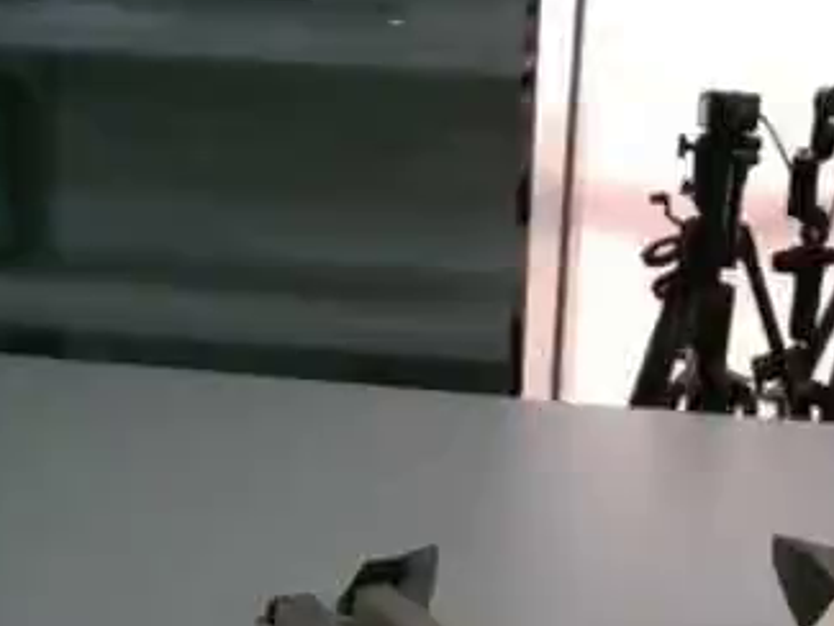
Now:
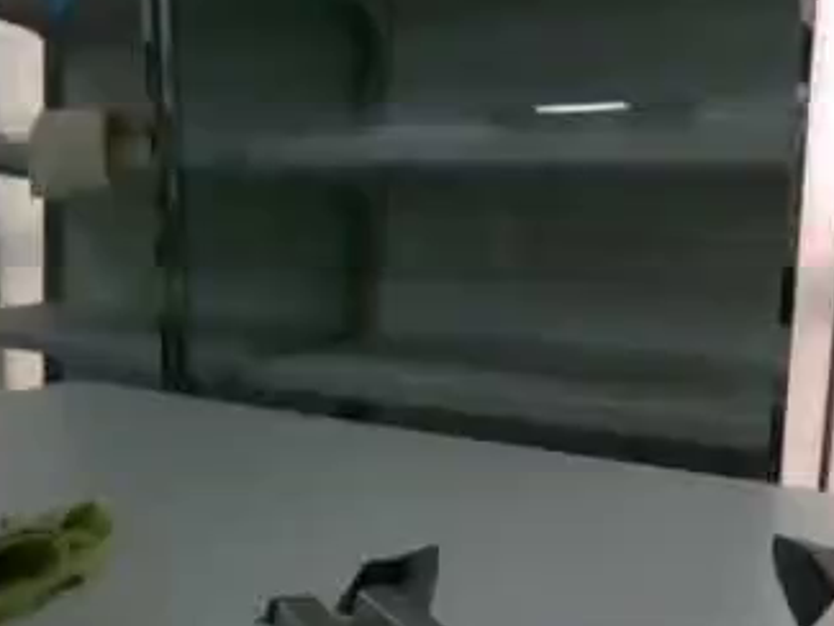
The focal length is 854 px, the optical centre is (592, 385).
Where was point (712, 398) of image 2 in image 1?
[444, 312]
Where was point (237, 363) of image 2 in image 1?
out of view
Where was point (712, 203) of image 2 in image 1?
[434, 111]
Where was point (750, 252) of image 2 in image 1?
[475, 162]
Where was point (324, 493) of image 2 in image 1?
[30, 445]
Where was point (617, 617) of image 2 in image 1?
[385, 546]
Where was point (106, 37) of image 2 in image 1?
out of view
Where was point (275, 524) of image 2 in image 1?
out of view
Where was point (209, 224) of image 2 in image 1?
out of view
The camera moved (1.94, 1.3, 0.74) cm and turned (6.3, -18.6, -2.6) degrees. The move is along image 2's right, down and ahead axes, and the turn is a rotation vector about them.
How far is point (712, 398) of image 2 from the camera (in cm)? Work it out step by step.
In image 1: (444, 312)
Lens distortion: small
Without the rotation = (444, 312) rotated by (-6.3, 18.6, 2.6) degrees = (725, 407)
Disparity in x = 725 - 712 = 13 px
Pixels from centre = 725 - 592 = 133 px
Depth = (focal length * move right - pixels from centre * move ahead) / disparity = (854 * 1.94 - 133 * 0.74) / 13 = (1656.76 - 98.42) / 13 = 1558.34 / 13 = 119.9 cm
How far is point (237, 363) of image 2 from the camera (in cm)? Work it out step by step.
In image 1: out of view, so can't triangulate
Depth: about 141.7 cm
